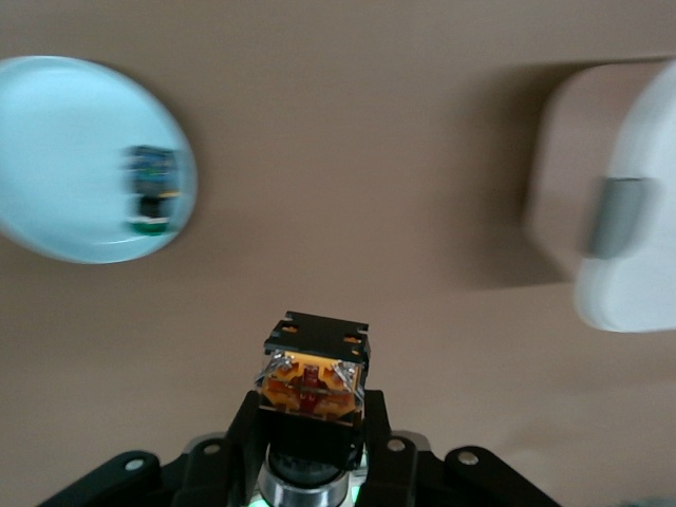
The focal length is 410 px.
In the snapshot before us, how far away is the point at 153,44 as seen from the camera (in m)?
0.338

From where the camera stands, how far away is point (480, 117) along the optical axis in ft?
1.333

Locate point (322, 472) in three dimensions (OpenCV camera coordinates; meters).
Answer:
(-0.007, 0.076, 0.144)

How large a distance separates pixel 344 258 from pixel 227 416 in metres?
0.275

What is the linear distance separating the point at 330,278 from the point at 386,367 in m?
0.159

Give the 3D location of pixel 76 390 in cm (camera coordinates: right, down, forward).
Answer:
(-31.9, 15.9, 48.8)

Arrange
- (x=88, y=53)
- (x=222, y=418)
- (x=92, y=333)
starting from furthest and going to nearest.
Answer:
(x=222, y=418)
(x=92, y=333)
(x=88, y=53)

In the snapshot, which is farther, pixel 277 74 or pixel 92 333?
pixel 92 333

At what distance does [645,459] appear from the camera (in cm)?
73.9

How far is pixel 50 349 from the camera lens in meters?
0.457

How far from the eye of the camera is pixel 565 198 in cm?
37.3

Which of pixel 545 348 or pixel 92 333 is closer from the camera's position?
pixel 92 333

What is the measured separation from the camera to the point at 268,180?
1.329 ft

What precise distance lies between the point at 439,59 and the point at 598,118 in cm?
14.5

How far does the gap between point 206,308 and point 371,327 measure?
197 millimetres

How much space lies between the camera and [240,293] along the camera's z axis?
1.507 feet

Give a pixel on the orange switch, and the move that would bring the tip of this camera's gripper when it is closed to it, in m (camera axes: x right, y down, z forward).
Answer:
[312,380], offset (0.001, -0.022, -0.031)

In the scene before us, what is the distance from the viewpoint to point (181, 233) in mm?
418
